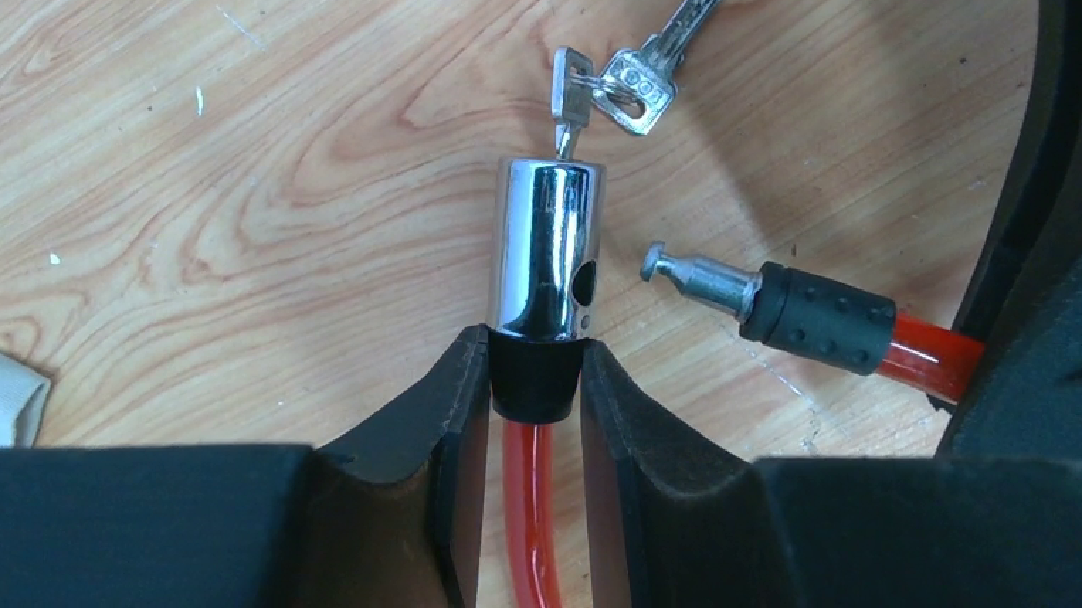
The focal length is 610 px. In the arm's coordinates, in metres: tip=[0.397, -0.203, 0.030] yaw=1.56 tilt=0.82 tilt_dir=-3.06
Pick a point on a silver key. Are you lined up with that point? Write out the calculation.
Silver key: at (641, 68)
Where the gripper would land if it went straight down: (538, 350)
Offset right in the image ≈ 0.024 m
Offset up in the image ≈ 0.069 m
Image right, in the arm's axes = (cos(yaw), sin(yaw)) = (cos(1.56), sin(1.56)) = (0.011, 1.000)
Image up, in the arm's axes = (-sin(yaw), cos(yaw)) = (-1.000, 0.011)
Move = offset right × image right + offset up × image up = 0.024 × (0.011, 1.000) + 0.069 × (-1.000, 0.011) = (-0.069, 0.025) m
New position = tip + move = (0.397, -0.203) + (-0.069, 0.025) = (0.328, -0.178) m
Distance to move = √((-0.069)² + 0.025²) = 0.073 m
Lined up (within 0.02 m)? 0.073 ≥ 0.02, so no
